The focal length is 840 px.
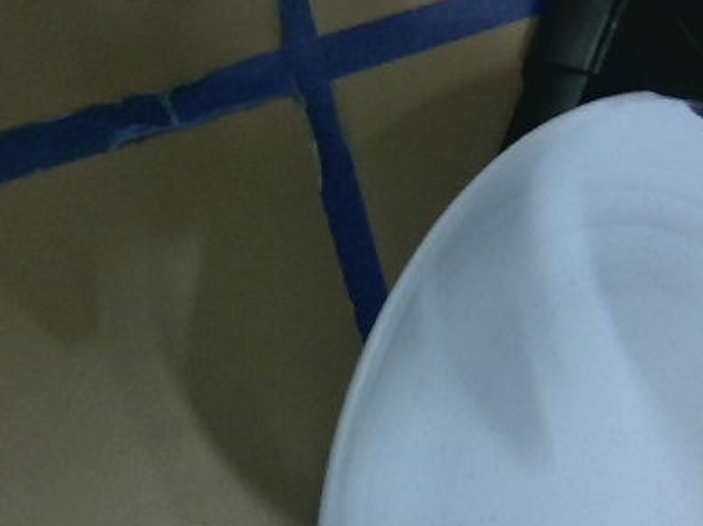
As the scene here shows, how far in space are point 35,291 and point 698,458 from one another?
0.575 feet

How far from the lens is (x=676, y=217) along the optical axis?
20.5cm

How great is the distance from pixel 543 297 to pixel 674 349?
47 millimetres

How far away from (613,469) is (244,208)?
0.384 ft

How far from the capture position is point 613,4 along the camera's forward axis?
18.9cm

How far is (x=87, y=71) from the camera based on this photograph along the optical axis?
164 millimetres

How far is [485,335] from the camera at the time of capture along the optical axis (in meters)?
0.193

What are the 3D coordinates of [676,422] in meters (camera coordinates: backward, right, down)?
(-0.222, 0.087, 0.043)

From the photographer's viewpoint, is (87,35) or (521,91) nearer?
(87,35)

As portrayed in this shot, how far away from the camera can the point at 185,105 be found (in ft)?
0.563

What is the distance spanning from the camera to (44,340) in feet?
0.566

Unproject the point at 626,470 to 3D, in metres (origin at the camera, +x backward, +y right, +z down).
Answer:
(-0.217, 0.072, 0.054)

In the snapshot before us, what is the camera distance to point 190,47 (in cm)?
16.9

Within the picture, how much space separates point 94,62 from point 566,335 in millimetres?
123

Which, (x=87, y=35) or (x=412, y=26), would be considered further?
(x=412, y=26)

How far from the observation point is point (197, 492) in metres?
0.193

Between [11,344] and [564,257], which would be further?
[564,257]

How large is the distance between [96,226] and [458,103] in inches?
3.32

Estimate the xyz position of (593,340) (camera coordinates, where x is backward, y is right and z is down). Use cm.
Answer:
(-20.5, 6.0, 1.9)

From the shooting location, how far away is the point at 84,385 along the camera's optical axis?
7.00 inches

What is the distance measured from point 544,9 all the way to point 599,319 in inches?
2.97
